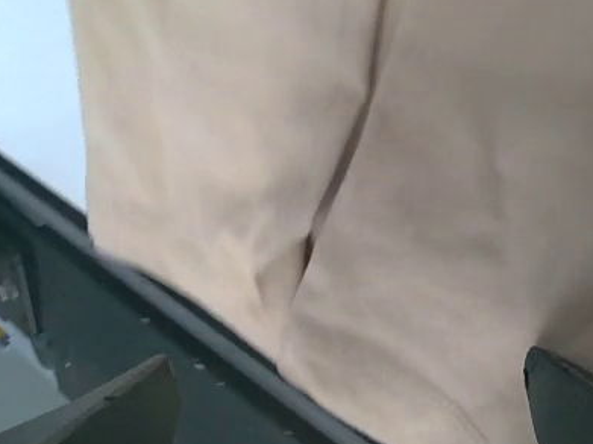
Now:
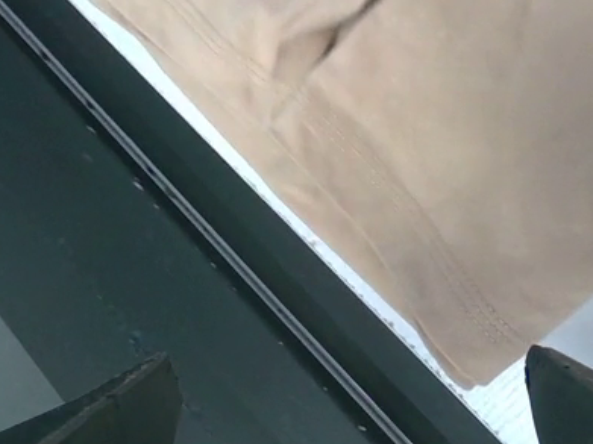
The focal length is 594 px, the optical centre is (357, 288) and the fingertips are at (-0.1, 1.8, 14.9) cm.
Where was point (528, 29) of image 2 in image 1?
[509, 199]
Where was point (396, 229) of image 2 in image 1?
[448, 435]
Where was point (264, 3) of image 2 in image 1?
[229, 228]
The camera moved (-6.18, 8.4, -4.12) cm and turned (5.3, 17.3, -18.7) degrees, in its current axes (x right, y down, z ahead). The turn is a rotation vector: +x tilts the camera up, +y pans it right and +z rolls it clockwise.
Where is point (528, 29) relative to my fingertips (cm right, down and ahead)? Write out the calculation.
In image 1: (509, 199)
Lens distortion: small
With the camera's turn undone = (509, 199) rotated by (-5.3, -17.3, 18.7) degrees = (340, 279)
Parallax in y = 279 - 29 = 250 px
Pixels from centre = 279 - 288 = -9 px
Depth = (focal length * move down - pixels from centre * move ahead) / parallax = (594 * 8.4 - (-9) * (-4.12)) / 250 = (4989.6 - 37.08) / 250 = 4952.52 / 250 = 19.8 cm
Right of the camera = (x - centre x) * depth / focal length = (528 - 357) * 19.8 / 594 = 5.7 cm
Down from the camera = (y - centre y) * depth / focal length = (29 - 288) * 19.8 / 594 = -8.6 cm
Offset = (right, down, depth) - fingertips = (5.7, -8.6, 19.8) - (-0.1, 1.8, 14.9) = (5.8, -10.4, 4.9) cm
Between the fingers? no
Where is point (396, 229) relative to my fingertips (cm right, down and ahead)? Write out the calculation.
In image 1: (448, 435)
Lens distortion: small
With the camera's turn undone = (448, 435) rotated by (-5.3, -17.3, 18.7) degrees = (207, 489)
Parallax in y = 489 - 229 = 260 px
Pixels from centre = 489 - 288 = 201 px
Depth = (focal length * move down - pixels from centre * move ahead) / parallax = (594 * 8.4 - 201 * (-4.12)) / 260 = (4989.6 - (-828.12)) / 260 = 5817.72 / 260 = 22.4 cm
Right of the camera = (x - centre x) * depth / focal length = (396 - 357) * 22.4 / 594 = 1.5 cm
Down from the camera = (y - centre y) * depth / focal length = (229 - 288) * 22.4 / 594 = -2.2 cm
Offset = (right, down, depth) - fingertips = (1.5, -2.2, 22.4) - (-0.1, 1.8, 14.9) = (1.6, -4.0, 7.5) cm
Between the fingers? no
